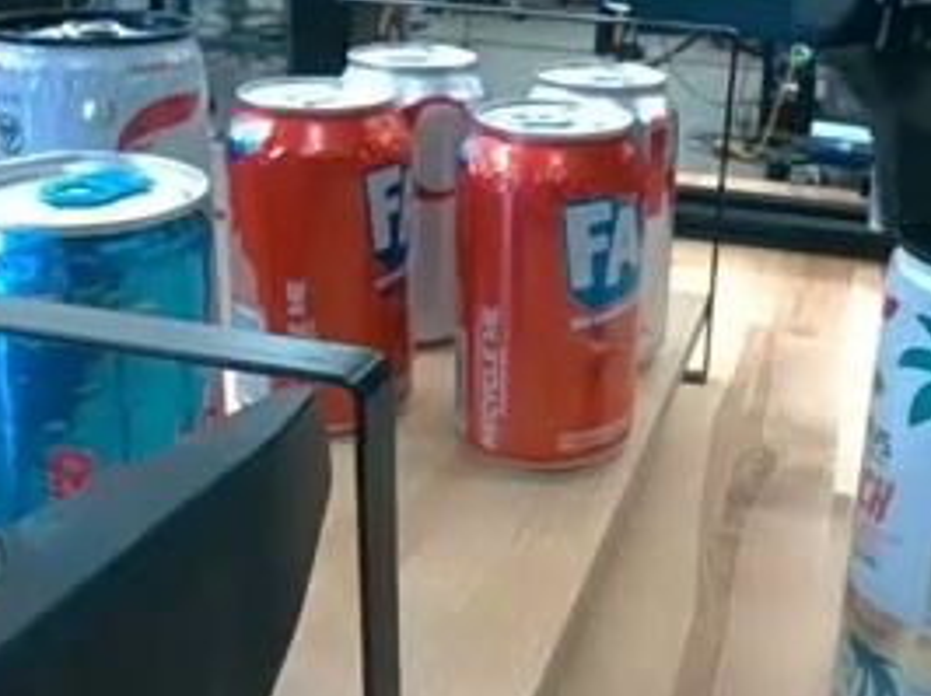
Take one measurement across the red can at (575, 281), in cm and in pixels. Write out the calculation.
Real span: about 6.1 cm
Edges: (460, 281), (642, 281)
Span in the image = 642 - 460 = 182 px
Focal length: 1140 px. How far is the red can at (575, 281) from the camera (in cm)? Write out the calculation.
Depth = focal length * real span / span in the image = 1140 * 6.1 / 182 = 38.2 cm
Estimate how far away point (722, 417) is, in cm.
55.5
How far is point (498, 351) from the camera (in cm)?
38.5
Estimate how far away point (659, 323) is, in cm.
49.9
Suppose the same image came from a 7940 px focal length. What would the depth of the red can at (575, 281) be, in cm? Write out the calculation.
Depth = focal length * real span / span in the image = 7940 * 6.1 / 182 = 266.1 cm
